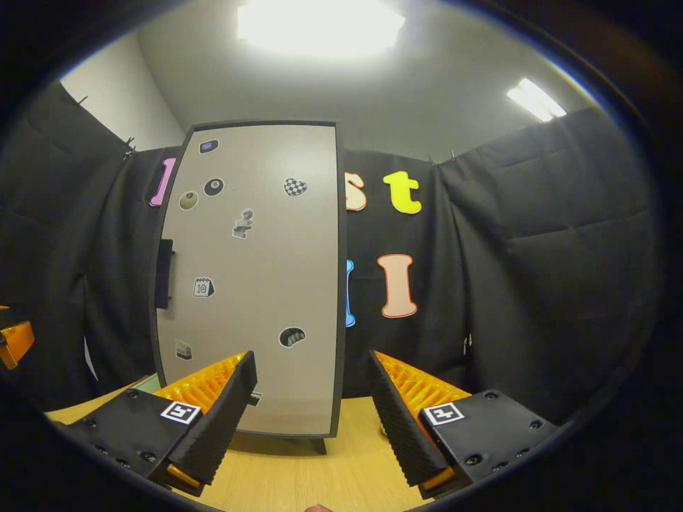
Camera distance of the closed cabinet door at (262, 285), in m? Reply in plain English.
About 0.377 m from the camera.
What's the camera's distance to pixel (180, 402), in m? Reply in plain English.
About 0.063 m from the camera.
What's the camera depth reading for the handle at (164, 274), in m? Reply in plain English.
Roughly 0.323 m.
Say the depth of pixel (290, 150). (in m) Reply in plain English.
The depth is 0.436 m.
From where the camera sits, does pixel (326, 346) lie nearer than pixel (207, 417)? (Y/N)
N
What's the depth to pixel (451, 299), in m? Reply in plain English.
Maybe 0.848 m.
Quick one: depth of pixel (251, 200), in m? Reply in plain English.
Roughly 0.402 m from the viewpoint.
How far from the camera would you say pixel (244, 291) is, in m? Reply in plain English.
Approximately 0.370 m.
